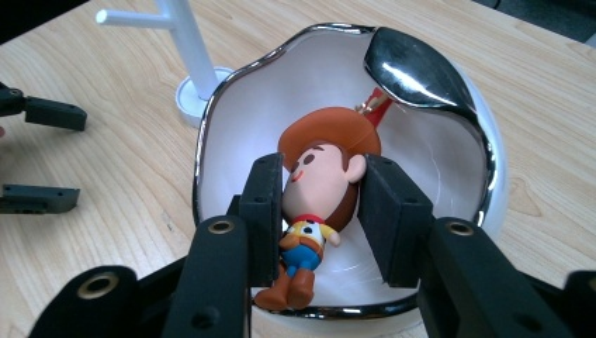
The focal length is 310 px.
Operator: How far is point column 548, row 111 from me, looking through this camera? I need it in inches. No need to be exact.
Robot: 9 inches
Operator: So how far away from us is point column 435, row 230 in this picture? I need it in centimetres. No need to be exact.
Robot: 7 centimetres
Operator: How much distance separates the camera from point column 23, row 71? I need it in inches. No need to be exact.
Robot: 13 inches
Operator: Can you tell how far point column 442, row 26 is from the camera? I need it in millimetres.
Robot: 290 millimetres
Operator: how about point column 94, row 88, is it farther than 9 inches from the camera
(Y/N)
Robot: Y
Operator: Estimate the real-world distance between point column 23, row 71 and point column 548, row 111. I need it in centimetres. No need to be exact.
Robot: 49 centimetres
